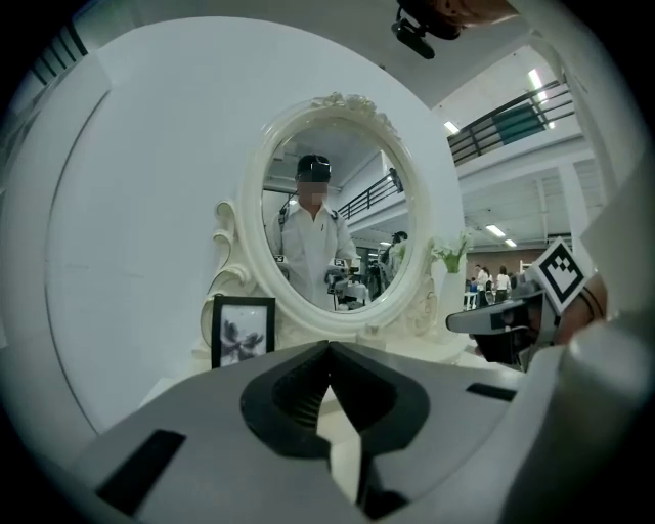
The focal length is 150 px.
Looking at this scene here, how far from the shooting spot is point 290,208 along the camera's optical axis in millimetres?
362

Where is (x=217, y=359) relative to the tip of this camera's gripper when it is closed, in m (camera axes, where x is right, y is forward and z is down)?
(-0.200, 0.103, 0.116)

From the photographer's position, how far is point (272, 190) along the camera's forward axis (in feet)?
1.121

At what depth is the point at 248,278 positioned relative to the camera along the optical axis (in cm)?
27.9

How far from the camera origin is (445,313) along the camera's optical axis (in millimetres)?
382

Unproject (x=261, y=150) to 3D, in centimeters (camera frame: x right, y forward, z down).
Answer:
(-14.8, 29.0, -25.7)

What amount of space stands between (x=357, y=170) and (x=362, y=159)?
0.051 meters

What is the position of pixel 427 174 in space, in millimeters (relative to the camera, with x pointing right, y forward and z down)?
(406, 510, -362)

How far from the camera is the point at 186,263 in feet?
0.877

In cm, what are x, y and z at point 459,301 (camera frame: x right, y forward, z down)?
(39.3, 37.1, 11.2)

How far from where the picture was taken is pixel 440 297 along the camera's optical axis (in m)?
0.406

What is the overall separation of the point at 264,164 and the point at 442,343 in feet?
2.233

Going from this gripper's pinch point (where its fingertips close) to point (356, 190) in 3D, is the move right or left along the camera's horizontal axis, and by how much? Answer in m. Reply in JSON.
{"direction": "right", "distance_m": 0.081}

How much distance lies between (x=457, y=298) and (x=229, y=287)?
589mm

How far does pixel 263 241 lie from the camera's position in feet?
0.962

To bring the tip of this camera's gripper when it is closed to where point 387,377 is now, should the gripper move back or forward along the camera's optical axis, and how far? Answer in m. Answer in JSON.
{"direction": "back", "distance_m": 0.054}

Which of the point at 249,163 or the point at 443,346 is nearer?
the point at 249,163

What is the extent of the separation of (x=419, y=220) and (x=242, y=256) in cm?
51.9

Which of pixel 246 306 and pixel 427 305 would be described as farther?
pixel 427 305

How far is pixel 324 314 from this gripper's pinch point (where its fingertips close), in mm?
227

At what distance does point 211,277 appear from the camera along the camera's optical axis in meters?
0.274

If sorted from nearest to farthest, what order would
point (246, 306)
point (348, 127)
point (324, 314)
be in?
point (246, 306)
point (324, 314)
point (348, 127)

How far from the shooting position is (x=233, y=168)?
284mm

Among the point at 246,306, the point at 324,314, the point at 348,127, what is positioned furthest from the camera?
the point at 348,127

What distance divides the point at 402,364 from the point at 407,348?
412 mm

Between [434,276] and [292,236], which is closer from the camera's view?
[292,236]

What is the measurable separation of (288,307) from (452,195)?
0.864 m
